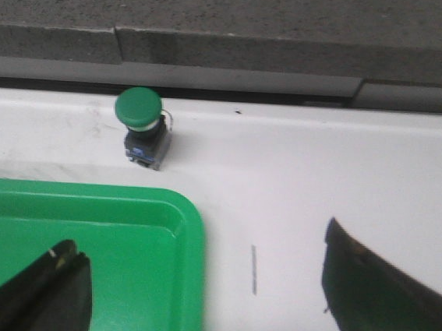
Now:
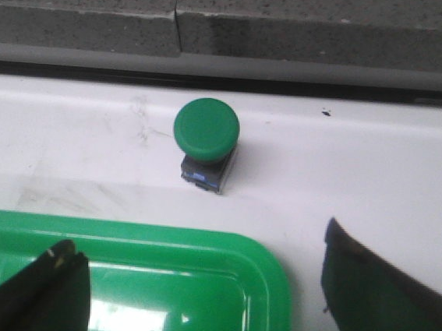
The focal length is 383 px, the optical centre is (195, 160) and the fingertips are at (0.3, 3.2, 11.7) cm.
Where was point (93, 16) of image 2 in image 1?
[55, 31]
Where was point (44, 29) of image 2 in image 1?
[19, 43]
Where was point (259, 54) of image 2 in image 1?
[179, 61]
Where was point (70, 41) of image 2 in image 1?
[38, 52]
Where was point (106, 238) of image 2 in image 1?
[66, 195]
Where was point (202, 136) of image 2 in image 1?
[135, 110]
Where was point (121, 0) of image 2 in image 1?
[76, 20]
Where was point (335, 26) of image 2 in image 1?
[225, 37]
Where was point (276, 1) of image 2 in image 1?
[185, 22]
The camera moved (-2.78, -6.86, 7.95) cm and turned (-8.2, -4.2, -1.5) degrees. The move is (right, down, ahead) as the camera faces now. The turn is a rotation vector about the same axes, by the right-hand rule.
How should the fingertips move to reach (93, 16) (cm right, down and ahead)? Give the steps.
Same point in image 1: (55, 31)
Lens distortion: small
With the camera's turn undone = (55, 31) rotated by (8.2, 4.2, 1.5) degrees = (83, -33)
Shift in y = -33 - 16 = -49 px
Pixels from centre = -33 - 160 = -193 px
Depth = (focal length × move down - pixels from centre × move ahead) / shift = (383 × (-6.86) - (-193) × 7.95) / (-49) = (-2627.38 - (-1534.35)) / (-49) = -1093.03 / (-49) = 22.3 cm
Right of the camera = (x - centre x) × depth / focal length = (93 - 195) × 22.3 / 383 = -5.9 cm
Down from the camera = (y - centre y) × depth / focal length = (16 - 160) × 22.3 / 383 = -8.4 cm
Offset = (right, down, depth) - fingertips = (-5.9, -8.4, 22.3) - (0.3, 3.2, 11.7) = (-6.2, -11.6, 10.6) cm
Is that point where the fingertips would close? no
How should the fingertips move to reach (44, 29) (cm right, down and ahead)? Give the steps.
Same point in image 1: (19, 43)
Lens distortion: small
With the camera's turn undone = (19, 43) rotated by (8.2, 4.2, 1.5) degrees = (47, -20)
Shift in y = -20 - 29 = -49 px
Pixels from centre = -20 - 160 = -180 px
Depth = (focal length × move down - pixels from centre × move ahead) / shift = (383 × (-6.86) - (-180) × 7.95) / (-49) = (-2627.38 - (-1431)) / (-49) = -1196.38 / (-49) = 24.4 cm
Right of the camera ≈ -9.5 cm
Down from the camera ≈ -8.2 cm
Offset = (right, down, depth) - fingertips = (-9.5, -8.2, 24.4) - (0.3, 3.2, 11.7) = (-9.8, -11.4, 12.7) cm
Is that point where the fingertips would close? no
